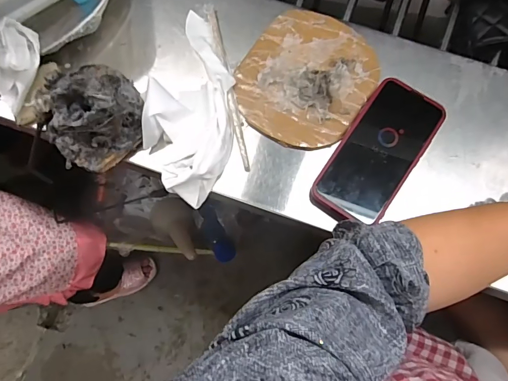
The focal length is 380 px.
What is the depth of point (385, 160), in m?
0.395
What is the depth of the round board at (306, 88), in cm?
41.7
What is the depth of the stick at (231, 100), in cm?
42.3
